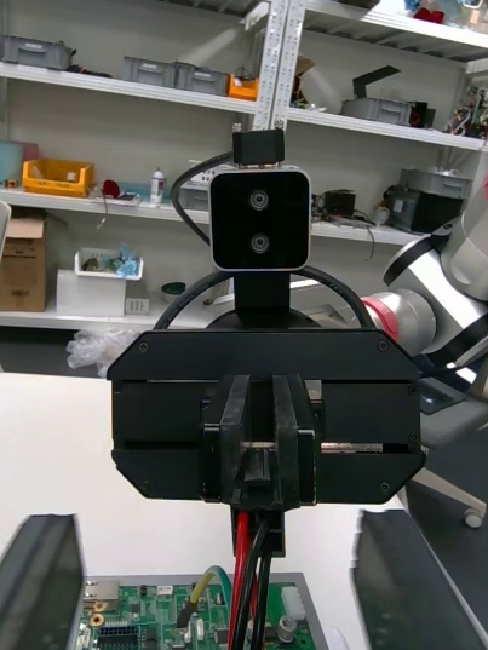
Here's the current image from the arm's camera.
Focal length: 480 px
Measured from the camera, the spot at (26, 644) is 0.08 meters away.
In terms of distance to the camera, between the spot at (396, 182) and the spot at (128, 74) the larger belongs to the spot at (396, 182).
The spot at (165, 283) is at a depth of 2.91 meters.
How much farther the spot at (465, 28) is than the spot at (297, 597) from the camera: 2.01 meters.
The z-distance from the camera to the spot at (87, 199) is 2.33 meters.
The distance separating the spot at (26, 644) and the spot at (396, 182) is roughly 3.25 meters.
